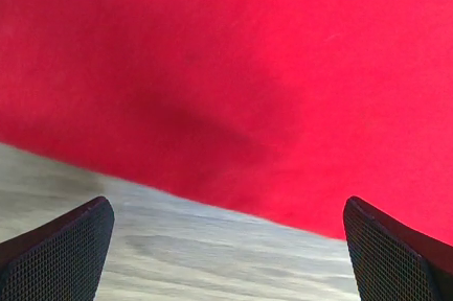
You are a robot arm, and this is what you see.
- Left or right of the claw is the red cloth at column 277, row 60? Answer in a sentence.
- For alignment with the red cloth, the direction of travel is right.
- Would the hand remain short of the red cloth following a 1 inch forward move along its axis? (yes/no)
- Yes.
